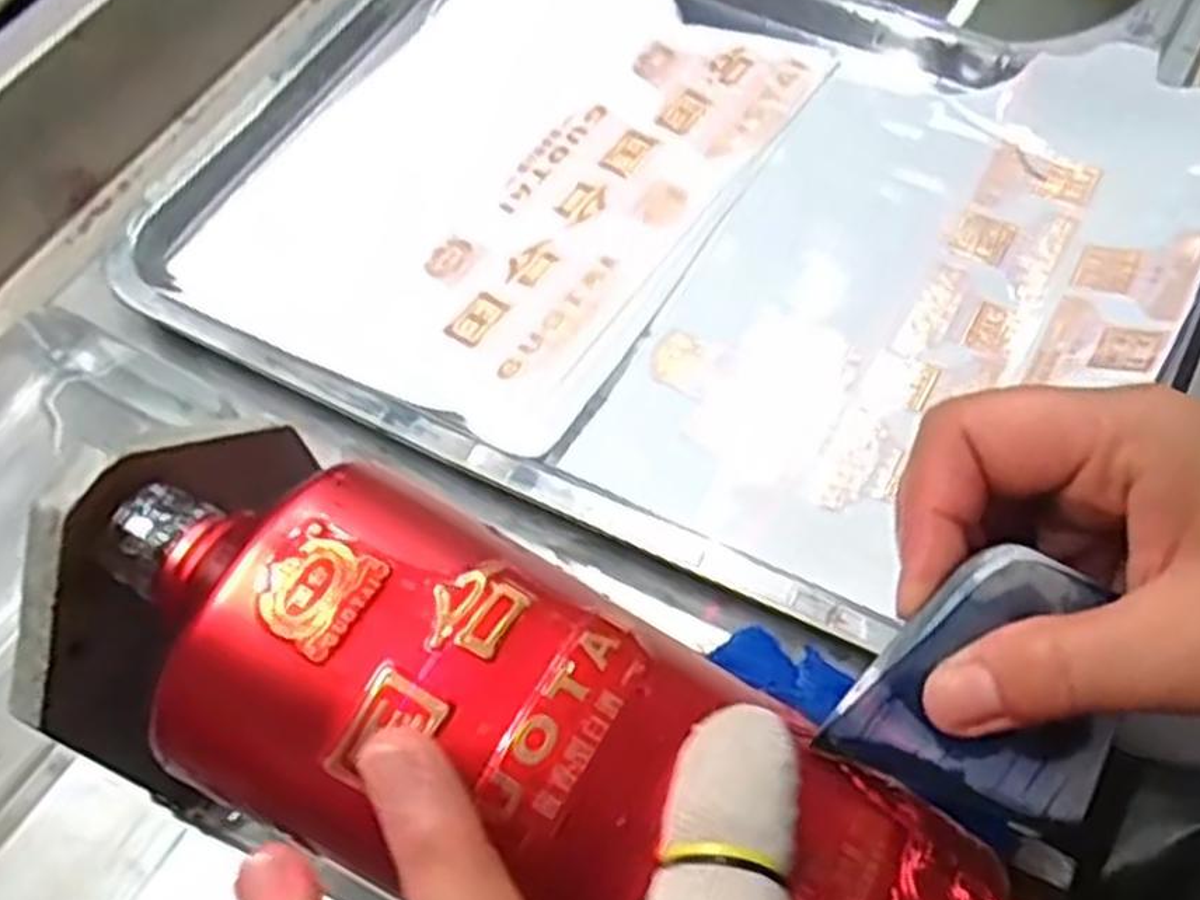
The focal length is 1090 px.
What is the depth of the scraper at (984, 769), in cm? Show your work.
Edges: (858, 679), (1092, 802)
True size ≈ 6.0 cm
Size in pixels = √((1092 - 858)² + (802 - 679)²) = 264 px
Depth = focal length · true size / size in pixels = 1090 · 6.0 / 264 = 24.8 cm
